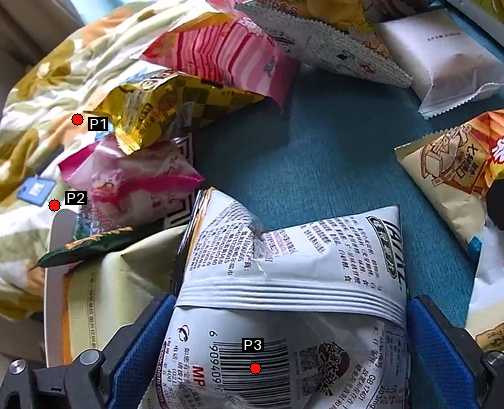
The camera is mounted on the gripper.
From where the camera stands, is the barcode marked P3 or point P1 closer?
the barcode marked P3
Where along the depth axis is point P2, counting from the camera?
0.613 m
